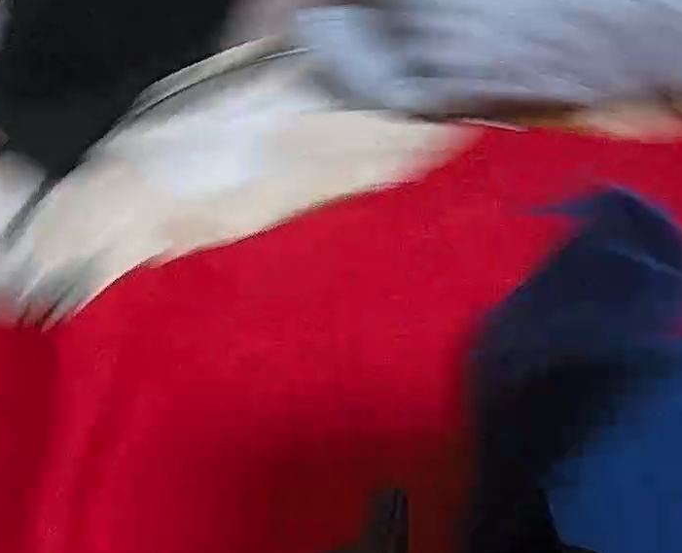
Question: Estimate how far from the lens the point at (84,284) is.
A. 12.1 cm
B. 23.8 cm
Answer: B

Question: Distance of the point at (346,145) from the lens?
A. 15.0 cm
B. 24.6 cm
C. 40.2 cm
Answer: B

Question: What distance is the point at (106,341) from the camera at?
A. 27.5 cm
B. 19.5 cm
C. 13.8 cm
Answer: B

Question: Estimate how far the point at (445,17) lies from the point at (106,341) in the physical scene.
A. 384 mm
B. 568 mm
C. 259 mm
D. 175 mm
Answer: D

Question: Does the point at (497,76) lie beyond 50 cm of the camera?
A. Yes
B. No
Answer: B

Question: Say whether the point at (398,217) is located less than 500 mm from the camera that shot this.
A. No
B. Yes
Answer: B

